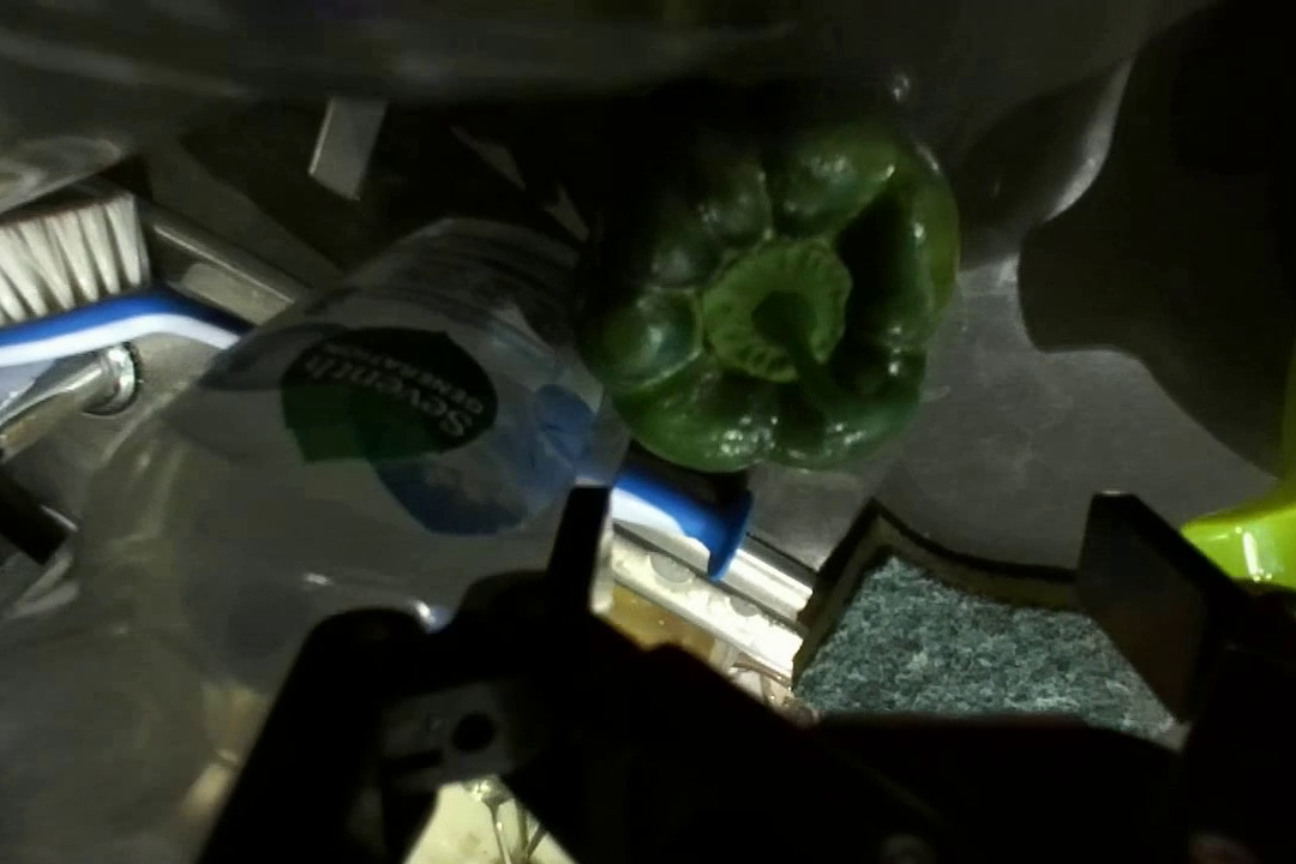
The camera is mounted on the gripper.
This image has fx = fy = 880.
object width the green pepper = 7.2 centimeters
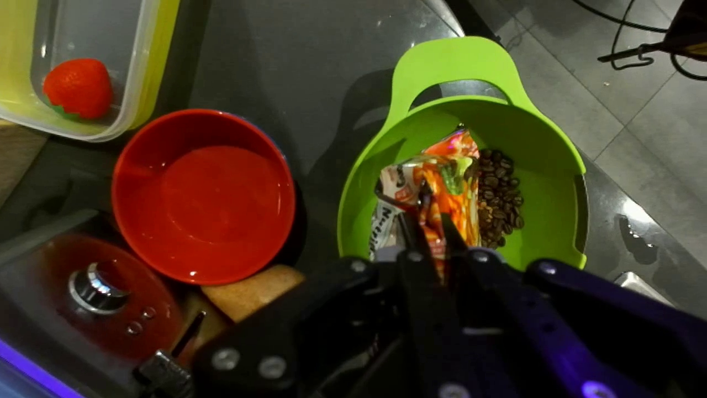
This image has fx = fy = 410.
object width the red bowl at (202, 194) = 13.9 centimeters
